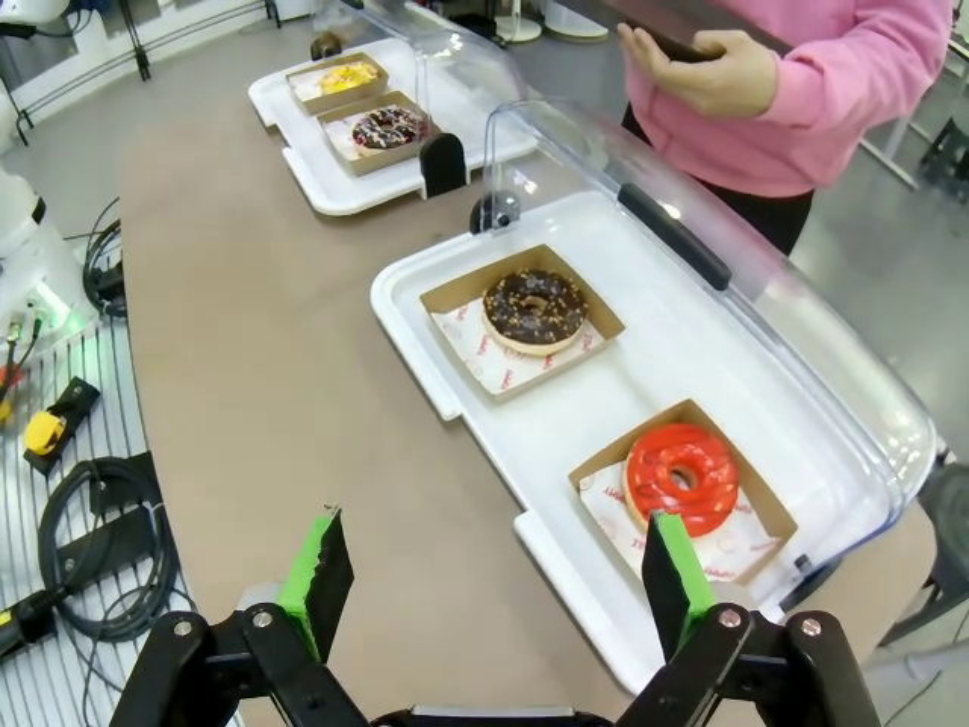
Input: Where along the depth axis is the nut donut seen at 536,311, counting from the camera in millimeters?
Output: From the viewpoint of this photo, the nut donut seen at 536,311 is 491 mm away.
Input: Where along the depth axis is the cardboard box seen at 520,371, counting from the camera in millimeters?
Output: From the viewpoint of this photo, the cardboard box seen at 520,371 is 483 mm away.
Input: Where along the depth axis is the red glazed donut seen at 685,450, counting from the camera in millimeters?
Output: From the viewpoint of this photo, the red glazed donut seen at 685,450 is 402 mm away.
